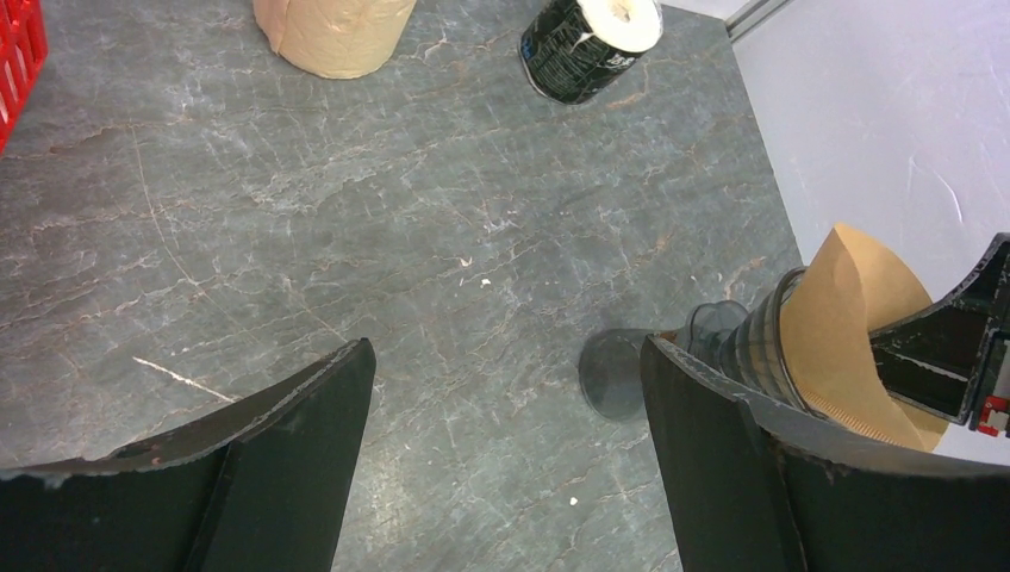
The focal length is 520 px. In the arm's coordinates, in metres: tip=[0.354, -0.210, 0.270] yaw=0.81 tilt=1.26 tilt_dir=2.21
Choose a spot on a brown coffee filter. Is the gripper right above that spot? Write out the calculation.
Brown coffee filter: pixel (860, 291)
Going straight down, the gripper lands at: (335, 419)
Error right in the picture ≈ 0.229 m
Error up in the picture ≈ 0.059 m
Picture right, in the arm's axes = (cos(yaw), sin(yaw)) = (cos(0.81), sin(0.81)) = (0.689, 0.724)
Picture up, in the arm's axes = (-sin(yaw), cos(yaw)) = (-0.724, 0.689)
Move = error right × picture right + error up × picture up = 0.229 × (0.689, 0.724) + 0.059 × (-0.724, 0.689) = (0.115, 0.206) m
Goal = tip + move = (0.354, -0.210) + (0.115, 0.206) = (0.469, -0.004) m
Length of the move = √(0.115² + 0.206²) = 0.236 m
Lined up (within 0.02 m)? 0.236 ≥ 0.02, so no
